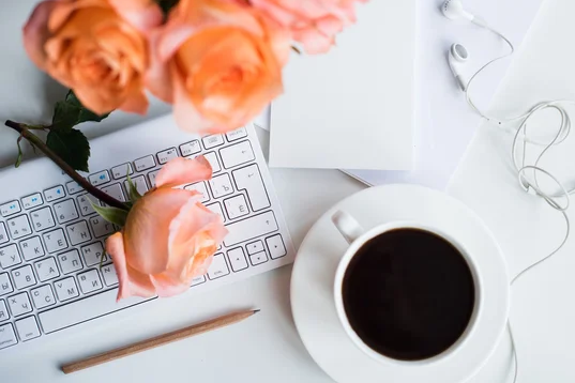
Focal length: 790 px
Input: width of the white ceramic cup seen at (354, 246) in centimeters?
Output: 9.3
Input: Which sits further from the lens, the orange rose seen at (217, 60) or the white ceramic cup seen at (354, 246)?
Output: white ceramic cup
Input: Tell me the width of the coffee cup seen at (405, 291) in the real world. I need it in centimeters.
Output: 10.0
